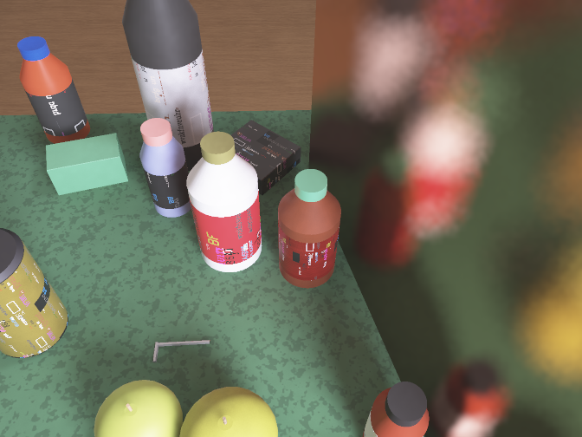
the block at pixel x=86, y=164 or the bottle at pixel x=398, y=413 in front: bottle
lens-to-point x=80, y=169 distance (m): 0.622
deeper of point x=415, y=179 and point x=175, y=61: point x=175, y=61
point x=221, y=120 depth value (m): 0.734
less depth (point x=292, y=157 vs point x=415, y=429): point x=415, y=429
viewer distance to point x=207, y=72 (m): 2.244
